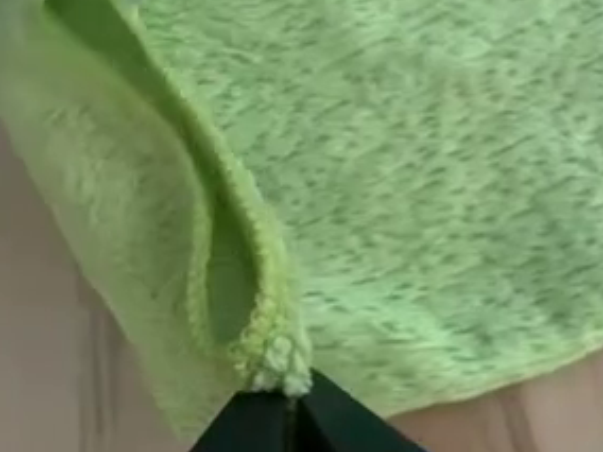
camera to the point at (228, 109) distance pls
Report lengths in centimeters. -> 16.4 centimeters
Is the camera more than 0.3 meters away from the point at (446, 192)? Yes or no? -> no
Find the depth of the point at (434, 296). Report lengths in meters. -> 0.142 meters
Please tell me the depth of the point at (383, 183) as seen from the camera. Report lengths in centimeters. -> 15.3 centimeters
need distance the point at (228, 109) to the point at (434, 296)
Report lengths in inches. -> 2.5 inches
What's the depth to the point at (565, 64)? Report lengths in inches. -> 6.2 inches
